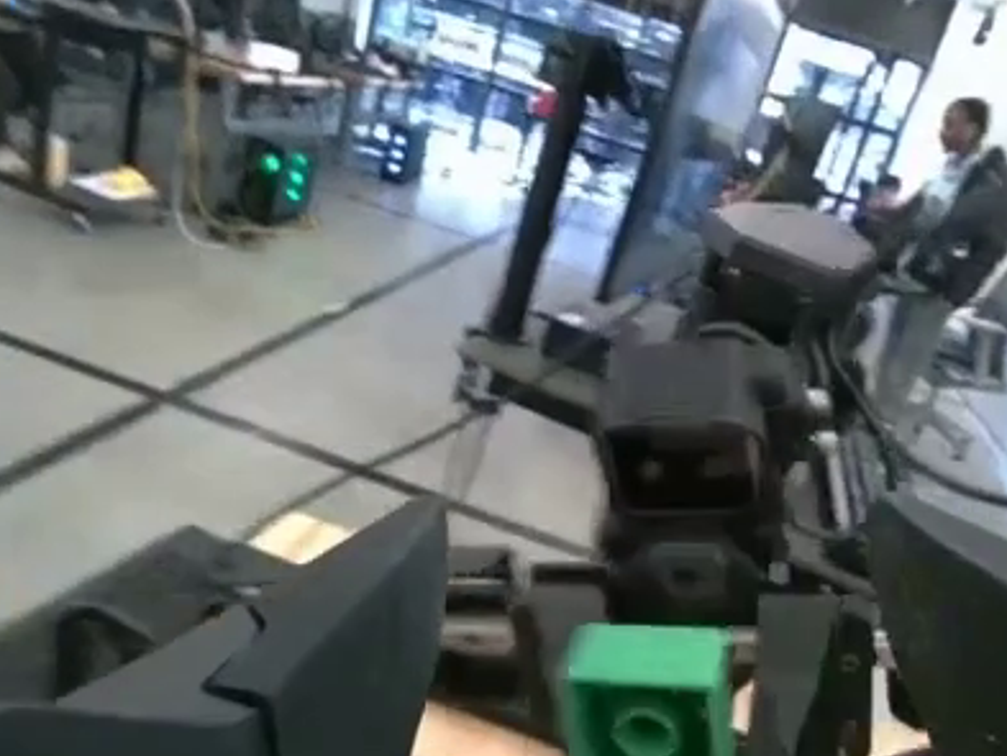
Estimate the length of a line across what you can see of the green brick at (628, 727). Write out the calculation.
Actual size ≈ 3.7 cm
Edges: (562, 727), (731, 727)
Size in pixels = 731 - 562 = 169 px
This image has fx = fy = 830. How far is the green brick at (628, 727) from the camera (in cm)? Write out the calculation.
Distance = focal length * actual size / size in pixels = 830 * 3.7 / 169 = 18.2 cm
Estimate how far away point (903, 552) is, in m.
0.095
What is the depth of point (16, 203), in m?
3.774
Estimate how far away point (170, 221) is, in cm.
419.0
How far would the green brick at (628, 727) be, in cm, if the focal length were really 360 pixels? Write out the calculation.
Distance = focal length * actual size / size in pixels = 360 * 3.7 / 169 = 7.9 cm
